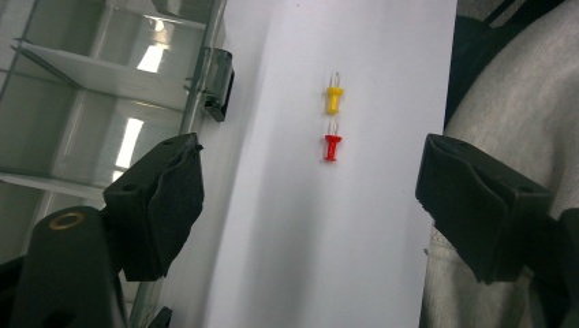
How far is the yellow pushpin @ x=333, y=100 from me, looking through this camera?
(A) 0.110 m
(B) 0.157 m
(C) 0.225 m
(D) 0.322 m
B
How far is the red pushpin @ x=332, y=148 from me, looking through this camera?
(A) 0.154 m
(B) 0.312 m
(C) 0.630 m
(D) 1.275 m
A
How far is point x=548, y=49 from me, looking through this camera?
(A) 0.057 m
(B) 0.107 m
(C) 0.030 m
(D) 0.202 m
D
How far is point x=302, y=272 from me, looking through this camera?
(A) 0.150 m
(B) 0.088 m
A
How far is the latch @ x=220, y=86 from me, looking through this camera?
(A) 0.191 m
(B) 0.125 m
B
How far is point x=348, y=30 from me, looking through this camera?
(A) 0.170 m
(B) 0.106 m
A
